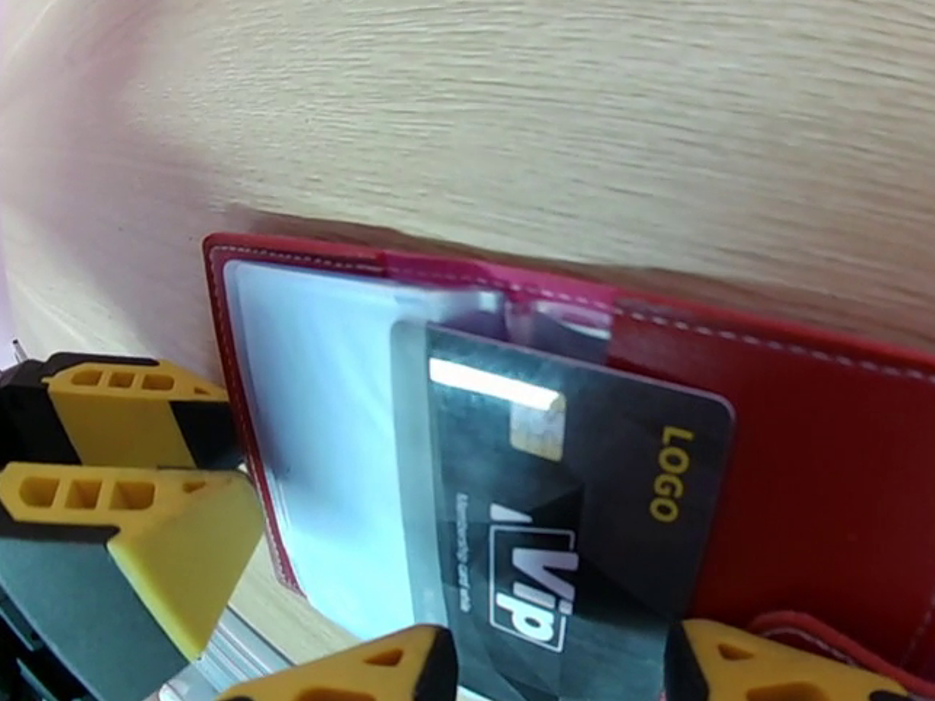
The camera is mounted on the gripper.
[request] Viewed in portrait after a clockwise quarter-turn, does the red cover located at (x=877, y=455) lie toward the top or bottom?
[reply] bottom
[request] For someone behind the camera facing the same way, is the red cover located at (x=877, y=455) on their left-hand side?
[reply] no
